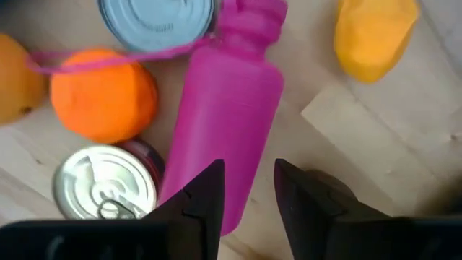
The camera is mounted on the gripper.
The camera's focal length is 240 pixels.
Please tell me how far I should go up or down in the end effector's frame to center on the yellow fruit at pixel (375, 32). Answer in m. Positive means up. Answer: +0.061
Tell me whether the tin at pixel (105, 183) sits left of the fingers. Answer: yes
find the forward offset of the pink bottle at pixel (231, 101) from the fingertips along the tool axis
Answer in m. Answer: 0.053
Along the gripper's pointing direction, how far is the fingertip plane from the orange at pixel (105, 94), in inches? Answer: 2.5
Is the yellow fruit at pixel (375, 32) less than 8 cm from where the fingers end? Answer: no
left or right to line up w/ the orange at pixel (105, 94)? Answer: left
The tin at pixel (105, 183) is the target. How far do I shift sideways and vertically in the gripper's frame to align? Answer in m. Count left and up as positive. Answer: [+0.114, -0.056]
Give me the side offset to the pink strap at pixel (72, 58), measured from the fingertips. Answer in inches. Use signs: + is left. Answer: +4.7
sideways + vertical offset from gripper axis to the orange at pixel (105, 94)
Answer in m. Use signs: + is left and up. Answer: [+0.097, +0.021]
